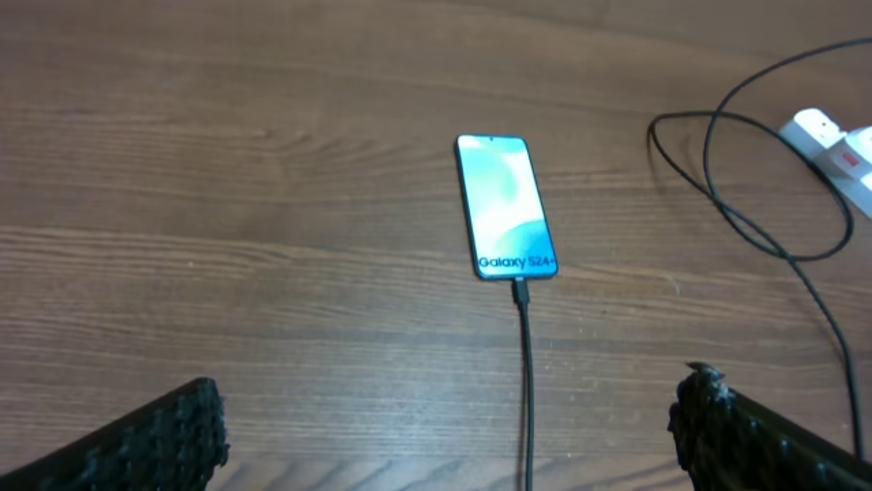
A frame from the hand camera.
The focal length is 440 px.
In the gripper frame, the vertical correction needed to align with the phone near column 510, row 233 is 0.094 meters down.
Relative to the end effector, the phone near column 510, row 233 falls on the right.
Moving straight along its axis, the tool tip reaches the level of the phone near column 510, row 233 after 0.296 meters.
